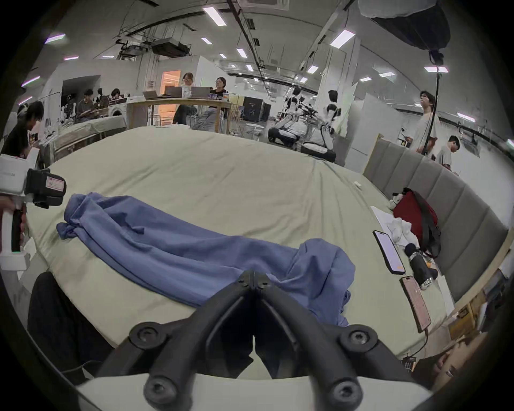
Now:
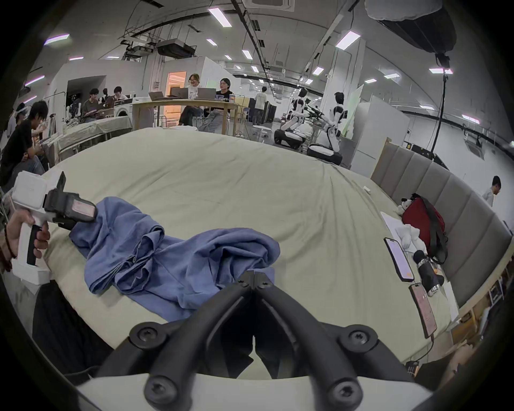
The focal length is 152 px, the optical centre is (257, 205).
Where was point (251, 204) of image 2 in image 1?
[237, 197]
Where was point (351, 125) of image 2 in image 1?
[345, 123]
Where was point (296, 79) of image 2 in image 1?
[291, 77]
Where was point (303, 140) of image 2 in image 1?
[297, 138]
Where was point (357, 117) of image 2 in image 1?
[351, 115]
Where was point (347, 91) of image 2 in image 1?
[341, 89]
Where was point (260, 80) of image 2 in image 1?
[255, 79]
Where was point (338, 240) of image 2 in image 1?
[324, 232]
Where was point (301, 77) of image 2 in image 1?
[296, 75]
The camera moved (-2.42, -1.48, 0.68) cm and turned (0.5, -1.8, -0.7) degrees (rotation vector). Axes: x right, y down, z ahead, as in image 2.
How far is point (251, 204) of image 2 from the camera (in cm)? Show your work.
Same point in image 1: (237, 197)
Lens distortion: small
With the camera's turn undone = (237, 197) rotated by (-0.5, 1.8, 0.7) degrees = (242, 198)
Shift in x = 242 - 251 = -9 px, too small to triangulate
Estimated depth ≈ 37.4 cm
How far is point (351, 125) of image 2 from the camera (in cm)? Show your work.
Same point in image 1: (345, 123)
Lens distortion: too large to triangulate
Estimated depth ≈ 273.3 cm
